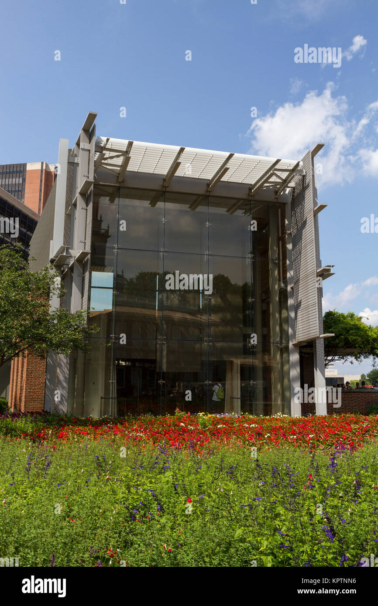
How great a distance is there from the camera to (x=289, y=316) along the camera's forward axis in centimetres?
1850

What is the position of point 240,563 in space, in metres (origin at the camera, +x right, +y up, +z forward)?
(0.41, -2.11, 3.82)

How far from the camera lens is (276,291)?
61.4ft

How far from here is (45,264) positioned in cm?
2236

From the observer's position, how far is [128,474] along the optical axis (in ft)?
19.8

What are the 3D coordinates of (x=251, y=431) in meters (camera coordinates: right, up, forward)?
(1.51, -3.13, 11.48)

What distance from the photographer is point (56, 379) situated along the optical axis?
1622cm

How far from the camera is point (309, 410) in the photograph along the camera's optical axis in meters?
19.5

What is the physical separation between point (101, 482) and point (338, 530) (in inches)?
116

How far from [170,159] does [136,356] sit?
23.2 ft

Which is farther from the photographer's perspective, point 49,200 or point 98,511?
point 49,200

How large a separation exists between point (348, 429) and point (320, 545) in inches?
326

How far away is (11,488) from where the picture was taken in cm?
569

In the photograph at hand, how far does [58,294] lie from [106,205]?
3.87m

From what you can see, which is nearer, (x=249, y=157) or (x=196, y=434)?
(x=196, y=434)

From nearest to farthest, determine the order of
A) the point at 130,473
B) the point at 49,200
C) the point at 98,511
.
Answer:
the point at 98,511 < the point at 130,473 < the point at 49,200

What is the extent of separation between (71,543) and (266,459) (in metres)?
3.87

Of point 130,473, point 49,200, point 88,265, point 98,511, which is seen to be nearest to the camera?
point 98,511

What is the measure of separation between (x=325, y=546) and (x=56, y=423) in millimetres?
9900

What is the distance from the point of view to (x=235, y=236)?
1833 cm

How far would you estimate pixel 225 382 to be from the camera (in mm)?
17094

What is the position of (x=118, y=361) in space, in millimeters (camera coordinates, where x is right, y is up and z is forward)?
(-2418, -1999, 16219)
